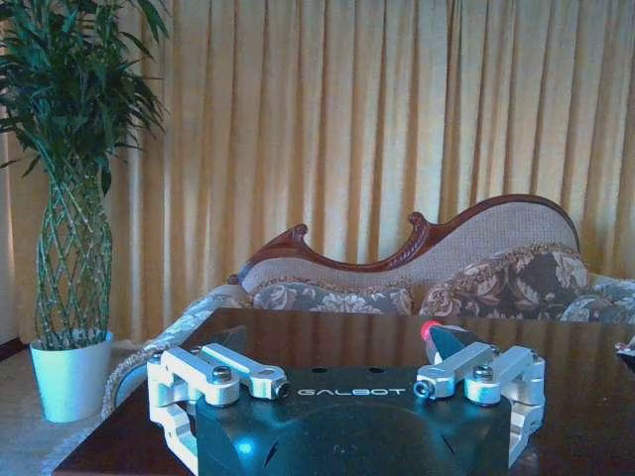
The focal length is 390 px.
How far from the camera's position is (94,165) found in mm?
1764

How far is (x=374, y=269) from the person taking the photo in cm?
190.9

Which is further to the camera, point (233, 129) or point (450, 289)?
point (233, 129)

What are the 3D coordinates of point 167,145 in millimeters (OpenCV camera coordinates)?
(-919, -586, 2354)

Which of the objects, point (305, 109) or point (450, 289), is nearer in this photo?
point (450, 289)

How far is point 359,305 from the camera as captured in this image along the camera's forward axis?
1662 millimetres

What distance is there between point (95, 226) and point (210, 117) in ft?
3.149

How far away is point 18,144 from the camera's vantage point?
230.5 centimetres

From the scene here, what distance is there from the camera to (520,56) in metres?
2.355

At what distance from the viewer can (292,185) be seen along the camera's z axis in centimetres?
238.4

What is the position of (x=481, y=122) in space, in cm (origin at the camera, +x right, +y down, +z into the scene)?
(99.9, -73.9, 240.0)

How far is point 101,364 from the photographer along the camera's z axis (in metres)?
1.821

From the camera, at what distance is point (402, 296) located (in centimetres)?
170.2

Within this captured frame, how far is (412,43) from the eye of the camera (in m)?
2.311

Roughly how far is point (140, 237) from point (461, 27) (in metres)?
2.317

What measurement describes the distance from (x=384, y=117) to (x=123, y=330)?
2.078m

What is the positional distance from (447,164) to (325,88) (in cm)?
87.1

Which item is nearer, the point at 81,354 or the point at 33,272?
the point at 81,354

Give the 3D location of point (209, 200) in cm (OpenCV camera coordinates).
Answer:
(-67.1, -25.4, 239.3)

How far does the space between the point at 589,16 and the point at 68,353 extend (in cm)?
333.4

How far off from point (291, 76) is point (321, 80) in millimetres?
185
